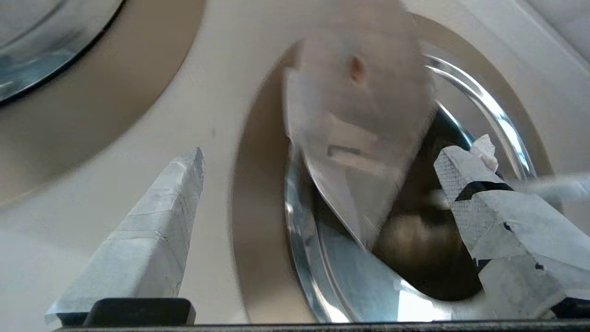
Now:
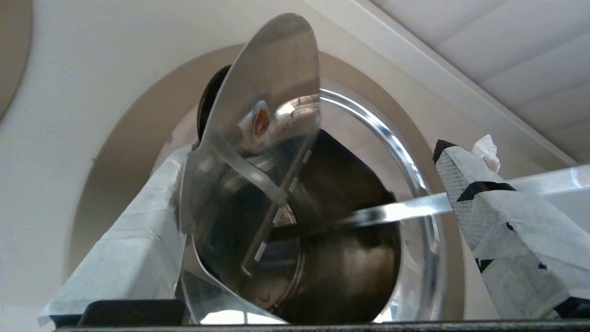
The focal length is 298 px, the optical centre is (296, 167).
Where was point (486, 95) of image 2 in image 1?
out of view
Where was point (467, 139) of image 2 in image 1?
[573, 131]
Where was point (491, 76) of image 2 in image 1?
out of view
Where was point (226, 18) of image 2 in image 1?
out of view
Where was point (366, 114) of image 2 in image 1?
[478, 90]
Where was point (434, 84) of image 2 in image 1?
[546, 67]
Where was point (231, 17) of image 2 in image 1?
out of view
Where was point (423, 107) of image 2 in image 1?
[531, 91]
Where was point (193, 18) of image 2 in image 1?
out of view
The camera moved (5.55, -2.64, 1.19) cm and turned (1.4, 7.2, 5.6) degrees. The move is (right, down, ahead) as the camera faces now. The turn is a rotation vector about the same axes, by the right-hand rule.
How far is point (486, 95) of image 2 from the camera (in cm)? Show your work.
Match in image 1: out of view, so can't triangulate
Depth by eye: about 33.5 cm
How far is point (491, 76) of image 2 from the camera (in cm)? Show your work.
Match in image 1: out of view, so can't triangulate
Depth by eye: about 33.3 cm
